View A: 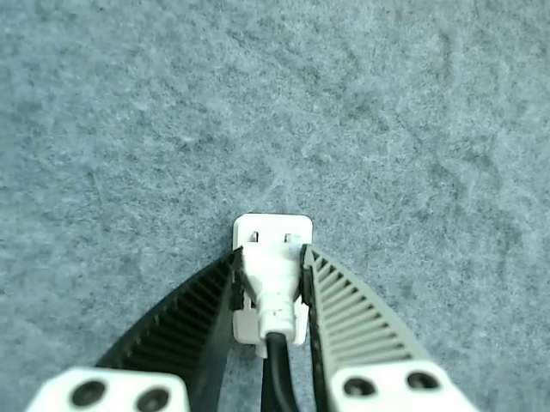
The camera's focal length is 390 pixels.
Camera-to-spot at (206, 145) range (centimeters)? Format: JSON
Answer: {"estimate_cm": 14.5}
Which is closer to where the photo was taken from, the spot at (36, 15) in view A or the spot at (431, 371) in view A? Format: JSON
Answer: {"estimate": "spot at (431, 371) in view A"}
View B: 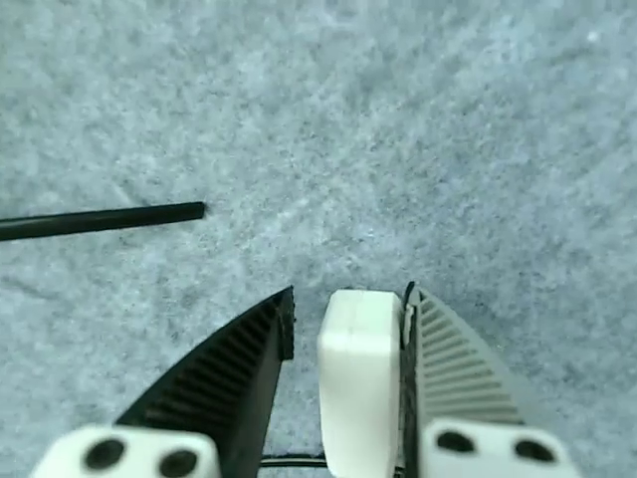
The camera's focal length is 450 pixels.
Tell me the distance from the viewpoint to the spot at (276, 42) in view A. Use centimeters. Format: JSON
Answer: {"estimate_cm": 14.7}
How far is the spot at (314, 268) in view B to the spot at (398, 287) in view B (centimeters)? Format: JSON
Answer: {"estimate_cm": 2.6}
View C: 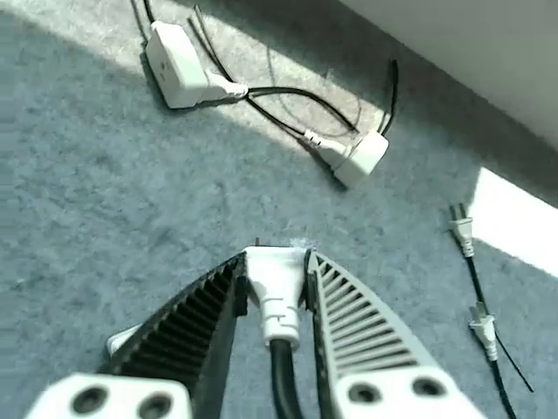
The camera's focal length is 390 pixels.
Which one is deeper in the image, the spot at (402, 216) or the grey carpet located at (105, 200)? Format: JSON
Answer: {"estimate": "spot at (402, 216)"}
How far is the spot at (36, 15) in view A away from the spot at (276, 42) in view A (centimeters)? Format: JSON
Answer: {"estimate_cm": 8.2}
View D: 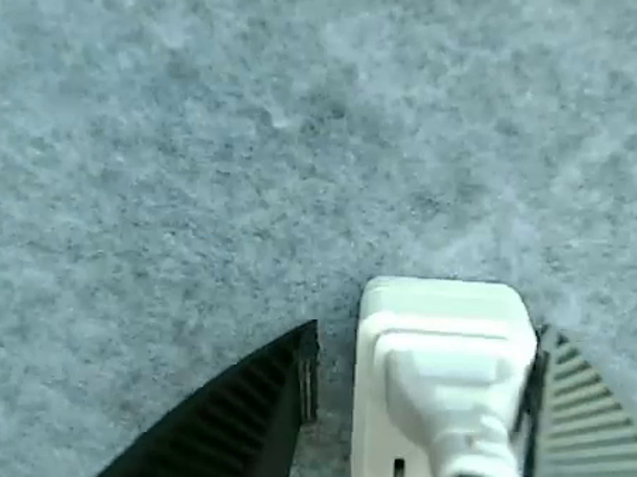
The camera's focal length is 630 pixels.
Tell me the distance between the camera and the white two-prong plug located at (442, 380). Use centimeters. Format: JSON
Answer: {"estimate_cm": 9.9}
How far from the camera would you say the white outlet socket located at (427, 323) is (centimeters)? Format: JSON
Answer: {"estimate_cm": 10.2}
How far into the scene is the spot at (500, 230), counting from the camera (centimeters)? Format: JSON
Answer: {"estimate_cm": 10.7}
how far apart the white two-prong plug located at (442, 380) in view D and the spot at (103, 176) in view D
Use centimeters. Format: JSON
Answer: {"estimate_cm": 6.7}
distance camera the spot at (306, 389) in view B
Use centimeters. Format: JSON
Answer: {"estimate_cm": 15.3}
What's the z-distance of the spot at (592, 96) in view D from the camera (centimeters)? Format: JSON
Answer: {"estimate_cm": 9.3}
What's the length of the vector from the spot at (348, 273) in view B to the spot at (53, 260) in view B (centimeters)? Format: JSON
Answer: {"estimate_cm": 8.7}
